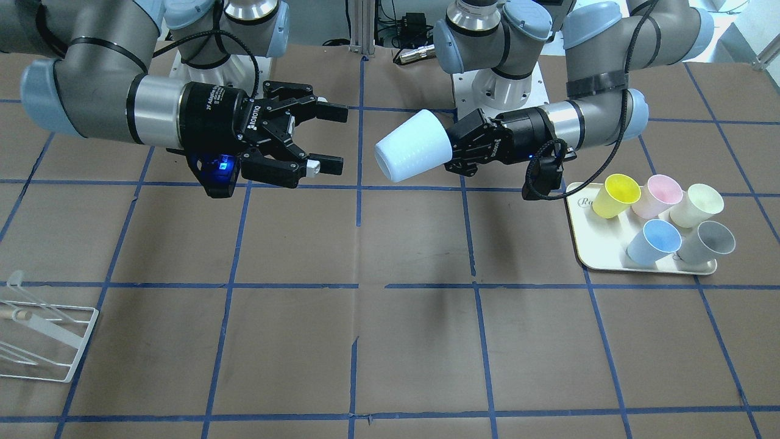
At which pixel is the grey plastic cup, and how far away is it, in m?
(711, 240), 0.890 m
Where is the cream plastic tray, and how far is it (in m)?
(601, 244), 0.916 m
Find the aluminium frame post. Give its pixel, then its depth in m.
(362, 12), 1.092 m
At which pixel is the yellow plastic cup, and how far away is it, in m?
(614, 197), 0.899 m
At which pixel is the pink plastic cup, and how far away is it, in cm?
(660, 192), 94.3 cm
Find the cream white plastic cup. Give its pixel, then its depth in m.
(701, 202), 0.939 m
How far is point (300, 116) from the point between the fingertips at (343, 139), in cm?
6.3
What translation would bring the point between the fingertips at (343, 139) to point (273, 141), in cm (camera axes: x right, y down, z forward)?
-7.2, 0.9, -3.7
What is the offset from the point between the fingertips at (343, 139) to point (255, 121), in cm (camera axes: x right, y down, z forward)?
-9.5, -1.4, -2.8
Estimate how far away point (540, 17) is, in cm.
92.9
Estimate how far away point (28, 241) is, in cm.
86.3
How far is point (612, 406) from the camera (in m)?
0.761
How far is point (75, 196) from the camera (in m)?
0.921
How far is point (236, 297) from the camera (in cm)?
82.8
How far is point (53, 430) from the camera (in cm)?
69.9
